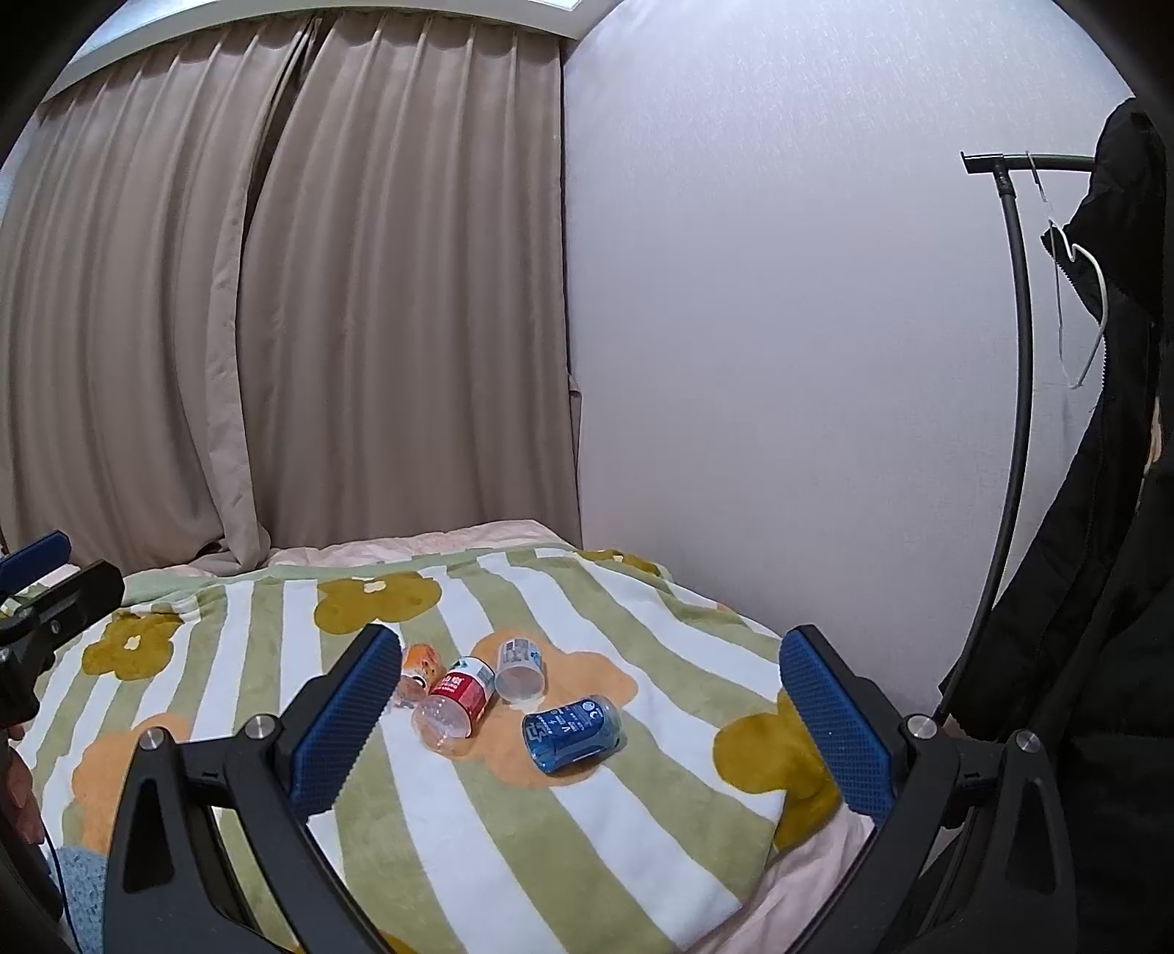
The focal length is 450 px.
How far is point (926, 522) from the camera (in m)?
0.484
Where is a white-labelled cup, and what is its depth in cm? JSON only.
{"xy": [520, 668], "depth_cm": 49.1}
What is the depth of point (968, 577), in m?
0.430
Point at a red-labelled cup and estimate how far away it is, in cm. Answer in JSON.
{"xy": [454, 701], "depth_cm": 42.3}
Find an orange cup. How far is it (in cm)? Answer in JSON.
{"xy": [419, 668], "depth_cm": 48.6}
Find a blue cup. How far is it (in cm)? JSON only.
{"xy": [573, 734], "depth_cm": 37.5}
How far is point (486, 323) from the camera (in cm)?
107.3
